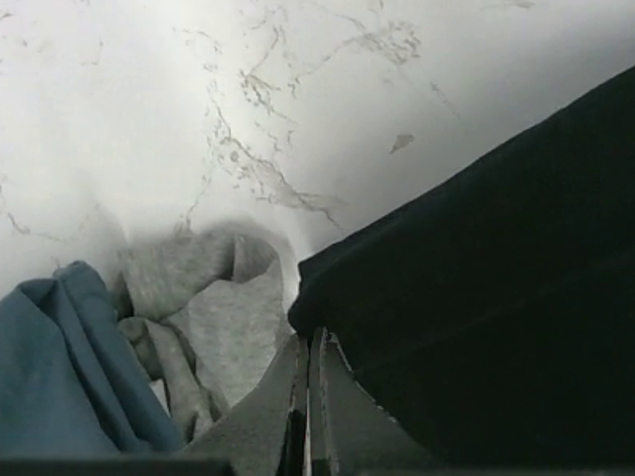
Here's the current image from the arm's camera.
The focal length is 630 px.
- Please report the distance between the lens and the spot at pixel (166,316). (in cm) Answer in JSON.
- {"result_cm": 29}
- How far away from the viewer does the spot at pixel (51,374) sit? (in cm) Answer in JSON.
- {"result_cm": 24}
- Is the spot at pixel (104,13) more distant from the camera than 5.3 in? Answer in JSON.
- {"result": true}
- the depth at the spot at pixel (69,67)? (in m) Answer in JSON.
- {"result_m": 0.31}
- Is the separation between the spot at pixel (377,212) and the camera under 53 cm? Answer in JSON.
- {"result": true}
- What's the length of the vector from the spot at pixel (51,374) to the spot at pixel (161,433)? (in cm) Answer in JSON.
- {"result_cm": 5}
